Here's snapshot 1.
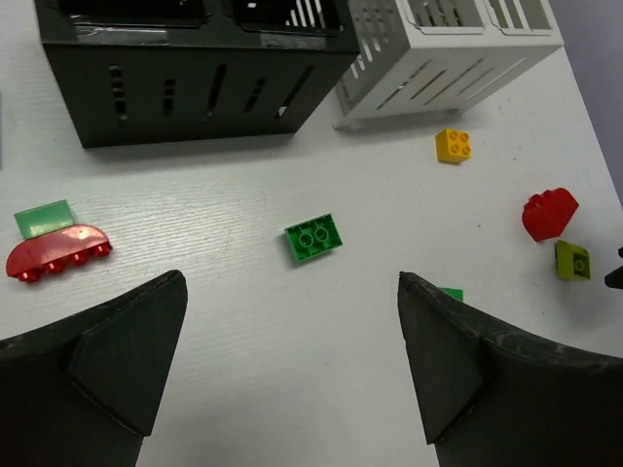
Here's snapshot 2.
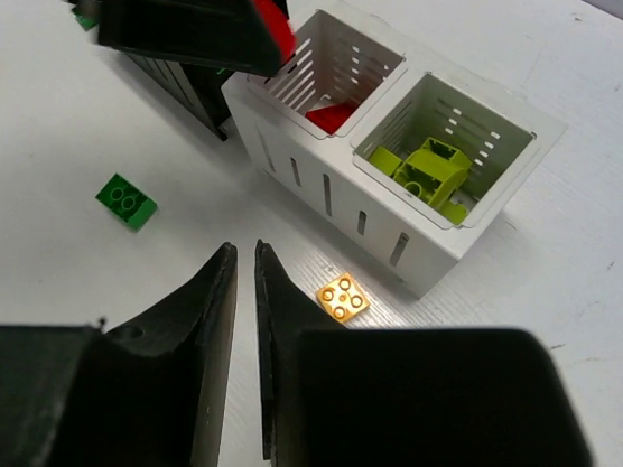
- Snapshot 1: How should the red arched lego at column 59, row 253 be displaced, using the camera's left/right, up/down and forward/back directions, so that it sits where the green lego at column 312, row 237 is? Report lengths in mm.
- Right by 174 mm / up by 10 mm / forward by 86 mm.
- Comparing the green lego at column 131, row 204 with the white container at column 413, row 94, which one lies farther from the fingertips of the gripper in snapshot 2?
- The green lego.
